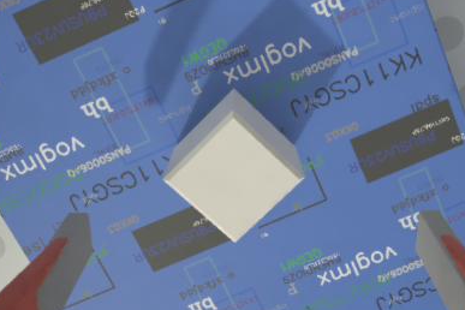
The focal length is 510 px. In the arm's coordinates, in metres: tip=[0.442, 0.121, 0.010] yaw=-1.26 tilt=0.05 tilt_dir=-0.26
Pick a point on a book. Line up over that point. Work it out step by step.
Book: at (151, 35)
Spot straight below the gripper: (253, 223)
Gap right in the picture ≈ -0.031 m
Gap up in the picture ≈ 0.052 m
Picture right, in the arm's axes = (cos(yaw), sin(yaw)) = (cos(-1.26), sin(-1.26)) = (0.306, -0.952)
Picture up, in the arm's axes = (-sin(yaw), cos(yaw)) = (0.952, 0.306)
Move = gap right × picture right + gap up × picture up = -0.031 × (0.306, -0.952) + 0.052 × (0.952, 0.306) = (0.040, 0.045) m
Goal = tip + move = (0.442, 0.121) + (0.040, 0.045) = (0.482, 0.166) m
Distance to move = √(0.040² + 0.045²) = 0.060 m
Lined up before the move (within 0.02 m)? 0.060 ≥ 0.02, so no
